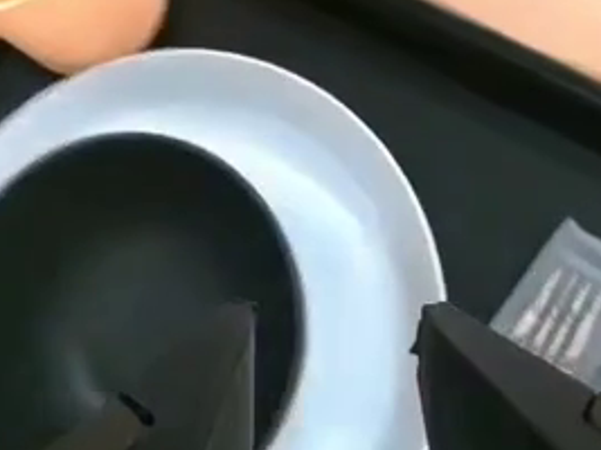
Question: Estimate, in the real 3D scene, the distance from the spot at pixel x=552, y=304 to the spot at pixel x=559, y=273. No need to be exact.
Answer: 14 millimetres

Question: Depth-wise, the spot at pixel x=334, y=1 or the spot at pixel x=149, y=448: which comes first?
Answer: The spot at pixel x=149, y=448

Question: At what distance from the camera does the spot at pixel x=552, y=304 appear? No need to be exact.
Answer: 306 millimetres

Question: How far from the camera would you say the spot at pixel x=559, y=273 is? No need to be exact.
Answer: 308 millimetres

